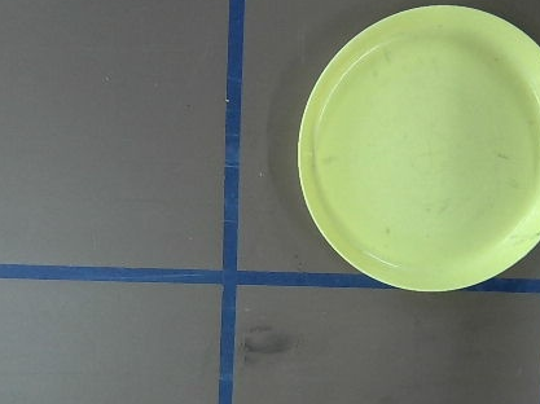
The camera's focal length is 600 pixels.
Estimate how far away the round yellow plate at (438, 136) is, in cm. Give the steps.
Real span ~ 18.6 cm
Edges: (426, 290), (447, 5)
Span in the image = sqrt((447 - 426)**2 + (290 - 5)**2) = 286 px
Depth = focal length * real span / span in the image = 600 * 18.6 / 286 = 39.0 cm
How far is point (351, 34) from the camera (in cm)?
39.4
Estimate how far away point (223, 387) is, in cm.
43.1
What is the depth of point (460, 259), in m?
0.416
